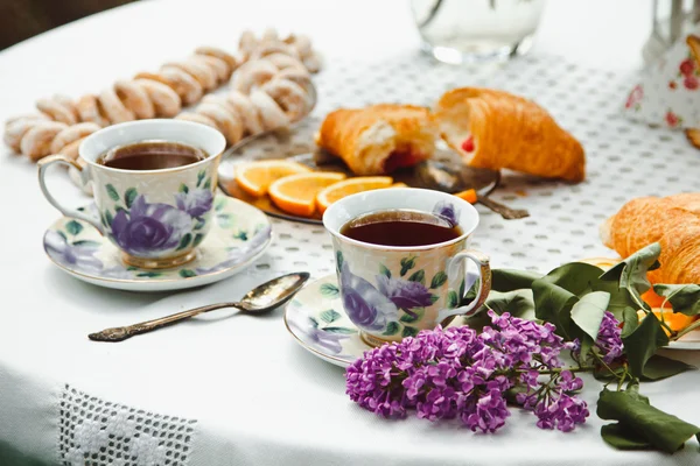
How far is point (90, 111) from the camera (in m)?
1.28
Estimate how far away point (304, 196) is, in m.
1.19
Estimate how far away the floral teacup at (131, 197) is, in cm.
106.6
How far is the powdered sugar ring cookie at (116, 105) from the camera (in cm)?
127.8
